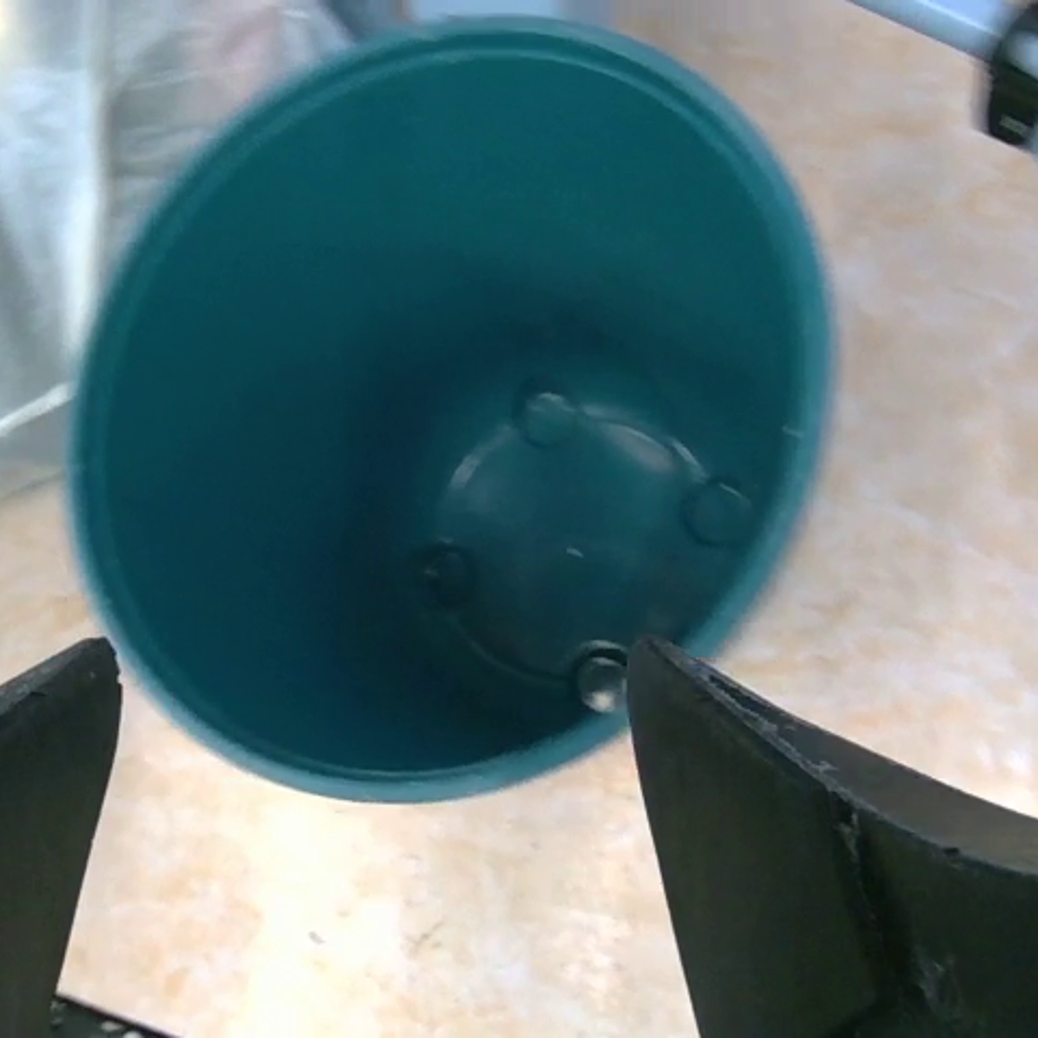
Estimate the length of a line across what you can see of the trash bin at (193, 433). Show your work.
True span ≈ 23.8 cm
Opposite edges: (138, 673), (762, 142)
Span in the image = √((762 - 138)² + (673 - 142)²) = 819 px
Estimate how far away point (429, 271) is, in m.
0.421
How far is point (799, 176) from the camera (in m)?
0.525
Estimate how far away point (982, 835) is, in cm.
7.4
